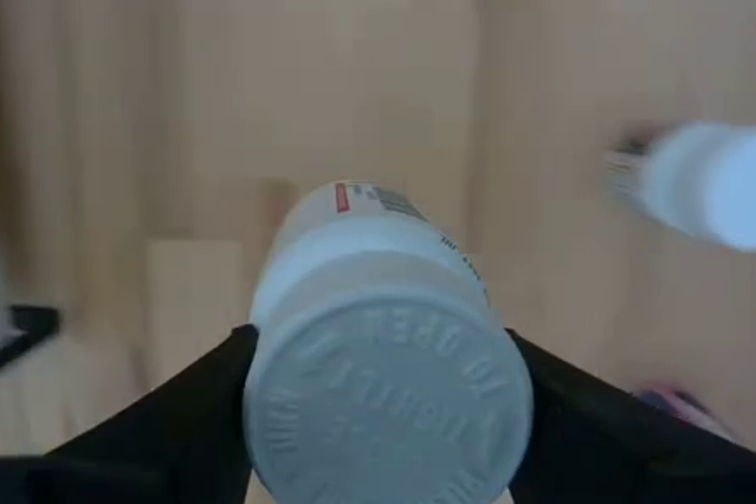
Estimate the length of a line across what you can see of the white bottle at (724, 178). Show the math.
Real size ≈ 3.3 cm
Edge pixels: (722, 243), (727, 125)
Size in the image = √((727 - 722)² + (243 - 125)²) = 118 px
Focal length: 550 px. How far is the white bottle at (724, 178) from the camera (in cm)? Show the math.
Distance from the camera = focal length × real size / size in the image = 550 × 3.3 / 118 = 15.4 cm
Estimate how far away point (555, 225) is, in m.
0.219
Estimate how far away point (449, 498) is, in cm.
8.4
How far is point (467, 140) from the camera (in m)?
0.214
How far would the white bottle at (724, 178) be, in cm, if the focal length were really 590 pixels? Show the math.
Distance from the camera = focal length × real size / size in the image = 590 × 3.3 / 118 = 16.5 cm
